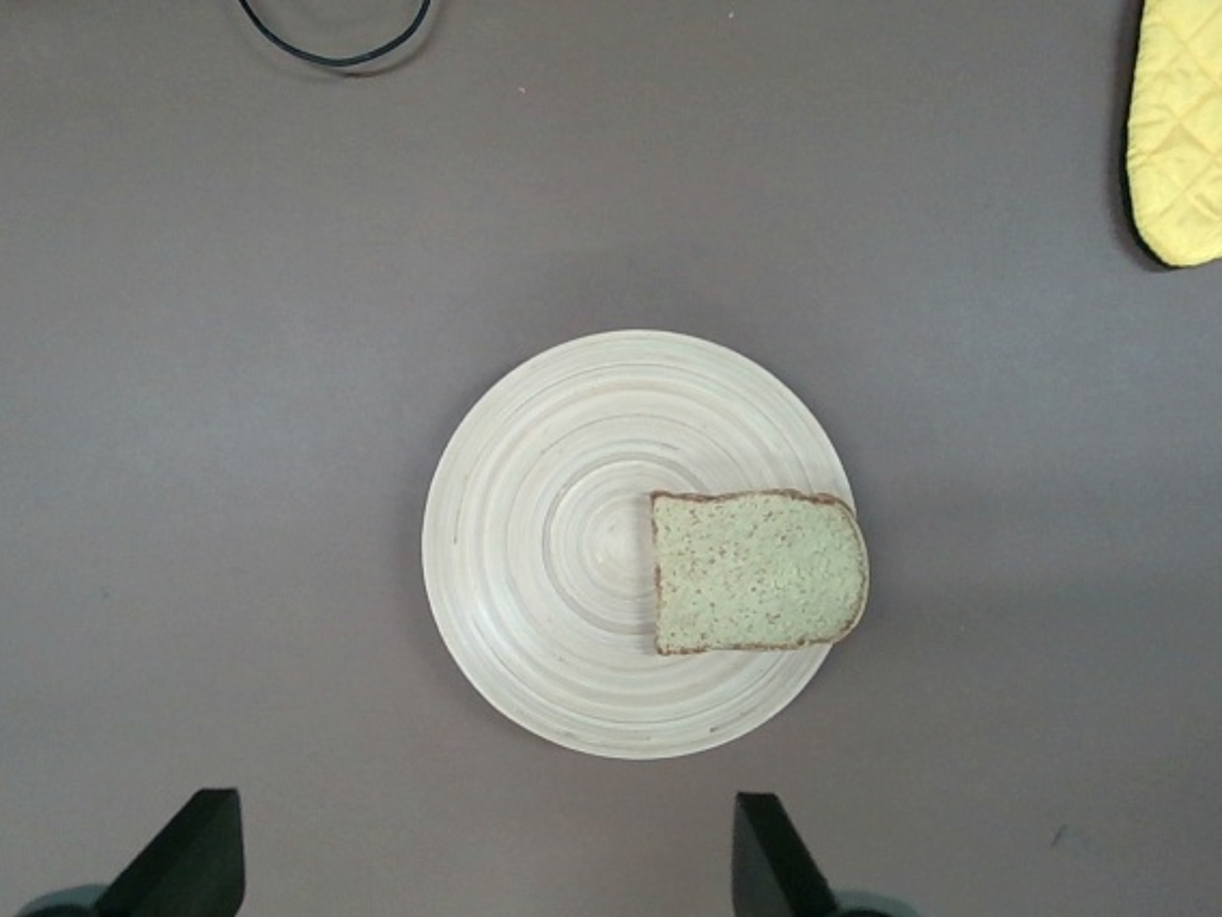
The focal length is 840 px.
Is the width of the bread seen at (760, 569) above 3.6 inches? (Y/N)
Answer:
Y
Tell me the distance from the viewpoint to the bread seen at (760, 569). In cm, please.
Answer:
I'd estimate 57.6 centimetres.
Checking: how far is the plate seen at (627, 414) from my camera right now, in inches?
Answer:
The depth is 23.4 inches.
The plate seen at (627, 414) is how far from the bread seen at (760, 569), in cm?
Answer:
approx 14.3 centimetres
